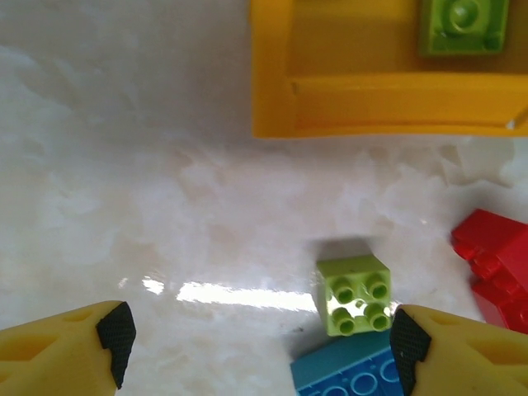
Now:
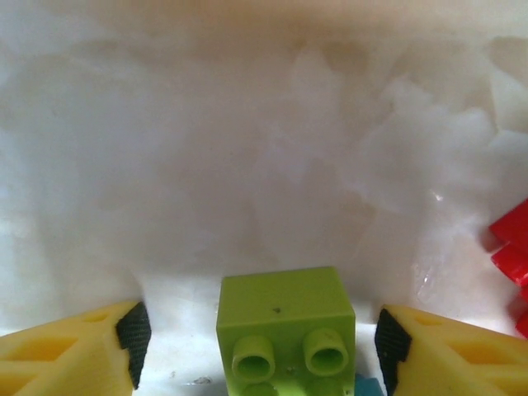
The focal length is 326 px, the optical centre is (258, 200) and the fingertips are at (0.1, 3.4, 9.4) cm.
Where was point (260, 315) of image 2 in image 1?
[345, 272]
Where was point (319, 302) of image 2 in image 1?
[372, 267]
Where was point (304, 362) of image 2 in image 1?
[367, 296]
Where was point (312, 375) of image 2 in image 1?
[371, 301]
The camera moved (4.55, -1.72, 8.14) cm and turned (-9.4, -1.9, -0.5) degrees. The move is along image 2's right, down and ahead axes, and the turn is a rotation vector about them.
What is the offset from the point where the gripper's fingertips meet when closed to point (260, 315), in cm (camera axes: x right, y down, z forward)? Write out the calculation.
Same point in image 1: (345, 272)
Lens distortion: small
Without the rotation = (345, 272) rotated by (9.4, 1.9, 0.5) degrees = (354, 219)
Disparity in y = 219 - 315 = -96 px
Pixels from centre = 219 - 200 = 19 px
Depth = (focal length * move down - pixels from centre * move ahead) / disparity = (326 * (-1.72) - 19 * 8.14) / (-96) = (-560.72 - 154.66) / (-96) = -715.38 / (-96) = 7.5 cm
Right of the camera = (x - centre x) * depth / focal length = (260 - 258) * 7.5 / 326 = 0.0 cm
Down from the camera = (y - centre y) * depth / focal length = (315 - 200) * 7.5 / 326 = 2.6 cm
Offset = (right, down, depth) - fingertips = (0.0, 2.6, 7.5) - (0.1, 3.4, 9.4) = (-0.1, -0.8, -1.9) cm
Would the fingertips close on that exact spot? maybe
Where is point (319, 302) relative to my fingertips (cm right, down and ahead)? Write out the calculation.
Same point in image 1: (372, 267)
Lens distortion: small
Without the rotation = (372, 267) rotated by (9.4, 1.9, 0.5) degrees = (381, 214)
Disparity in y = 214 - 302 = -88 px
Pixels from centre = 214 - 200 = 14 px
Depth = (focal length * move down - pixels from centre * move ahead) / disparity = (326 * (-1.72) - 14 * 8.14) / (-88) = (-560.72 - 113.96) / (-88) = -674.68 / (-88) = 7.7 cm
Right of the camera = (x - centre x) * depth / focal length = (319 - 258) * 7.7 / 326 = 1.4 cm
Down from the camera = (y - centre y) * depth / focal length = (302 - 200) * 7.7 / 326 = 2.4 cm
Offset = (right, down, depth) - fingertips = (1.4, 2.4, 7.7) - (0.1, 3.4, 9.4) = (1.3, -1.0, -1.7) cm
Would the fingertips close on that exact spot? maybe
